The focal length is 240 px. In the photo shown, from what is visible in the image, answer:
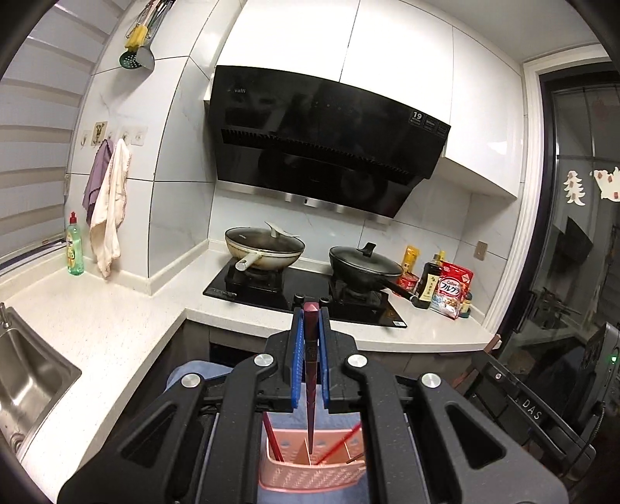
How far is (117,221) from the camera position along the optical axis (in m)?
0.55

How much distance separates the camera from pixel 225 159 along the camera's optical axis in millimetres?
960

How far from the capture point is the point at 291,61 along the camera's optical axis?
0.64 meters

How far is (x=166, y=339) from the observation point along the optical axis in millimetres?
510

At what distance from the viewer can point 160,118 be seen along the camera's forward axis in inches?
19.88

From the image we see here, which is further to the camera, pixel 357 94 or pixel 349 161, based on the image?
pixel 349 161

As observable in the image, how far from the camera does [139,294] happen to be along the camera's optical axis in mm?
614

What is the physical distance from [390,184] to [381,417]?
1077 millimetres

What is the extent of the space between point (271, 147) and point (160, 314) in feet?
2.46

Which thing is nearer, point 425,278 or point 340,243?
point 425,278

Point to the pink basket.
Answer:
(310,481)

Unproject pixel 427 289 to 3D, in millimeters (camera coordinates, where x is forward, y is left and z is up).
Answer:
(1028, -556, -177)

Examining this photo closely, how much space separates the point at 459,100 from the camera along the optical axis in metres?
0.69

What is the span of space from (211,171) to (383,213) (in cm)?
85.6

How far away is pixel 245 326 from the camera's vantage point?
26.35 inches

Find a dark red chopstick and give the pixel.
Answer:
[311,368]

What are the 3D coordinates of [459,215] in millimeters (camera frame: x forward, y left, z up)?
(1251, -915, 221)

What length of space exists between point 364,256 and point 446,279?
481mm

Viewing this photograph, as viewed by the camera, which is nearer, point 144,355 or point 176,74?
point 144,355
